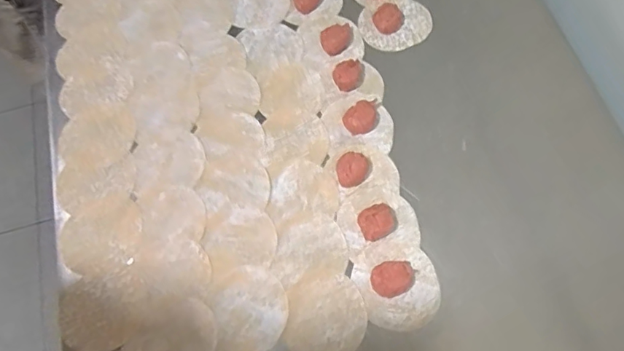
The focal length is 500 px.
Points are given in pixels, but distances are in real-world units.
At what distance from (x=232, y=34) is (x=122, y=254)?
0.953ft

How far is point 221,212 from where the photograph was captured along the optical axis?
0.522m

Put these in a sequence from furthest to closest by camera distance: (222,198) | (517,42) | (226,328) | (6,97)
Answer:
(6,97) → (517,42) → (222,198) → (226,328)

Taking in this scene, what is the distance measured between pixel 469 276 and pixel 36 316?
1.308m

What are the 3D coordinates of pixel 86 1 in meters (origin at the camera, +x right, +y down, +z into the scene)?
(-0.290, -0.224, 0.651)

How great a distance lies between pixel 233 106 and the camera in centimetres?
57.0

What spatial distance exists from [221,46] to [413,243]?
0.326 meters

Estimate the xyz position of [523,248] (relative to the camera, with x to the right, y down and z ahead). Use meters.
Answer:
(0.207, 0.072, 0.488)

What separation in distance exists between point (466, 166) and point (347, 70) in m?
0.168

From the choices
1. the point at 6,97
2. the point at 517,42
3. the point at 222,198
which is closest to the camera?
the point at 222,198

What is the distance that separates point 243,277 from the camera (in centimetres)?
49.5

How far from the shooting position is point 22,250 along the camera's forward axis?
1398mm

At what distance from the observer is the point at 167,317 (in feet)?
1.596

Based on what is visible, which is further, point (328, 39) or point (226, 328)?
point (328, 39)

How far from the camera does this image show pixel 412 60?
58.9 centimetres

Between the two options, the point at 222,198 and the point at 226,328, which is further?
the point at 222,198

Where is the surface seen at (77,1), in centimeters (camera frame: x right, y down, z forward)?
(-30.4, -22.7, 65.7)

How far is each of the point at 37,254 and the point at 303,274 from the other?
1.186 metres

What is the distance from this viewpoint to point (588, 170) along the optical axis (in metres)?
0.514

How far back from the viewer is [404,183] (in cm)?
52.3

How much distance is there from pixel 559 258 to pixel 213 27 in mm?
467

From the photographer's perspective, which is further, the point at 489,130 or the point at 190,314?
the point at 489,130

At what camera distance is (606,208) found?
49.5 centimetres
